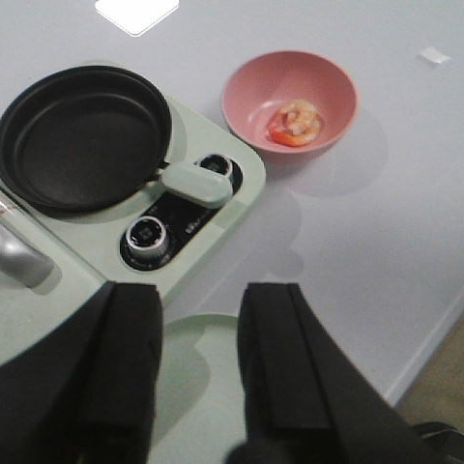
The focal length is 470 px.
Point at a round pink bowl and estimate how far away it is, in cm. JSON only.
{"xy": [275, 77], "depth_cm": 52.4}
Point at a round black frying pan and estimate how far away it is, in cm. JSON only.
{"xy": [80, 140], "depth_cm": 46.5}
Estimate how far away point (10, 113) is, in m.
0.462
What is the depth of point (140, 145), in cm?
45.8
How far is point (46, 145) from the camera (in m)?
0.466
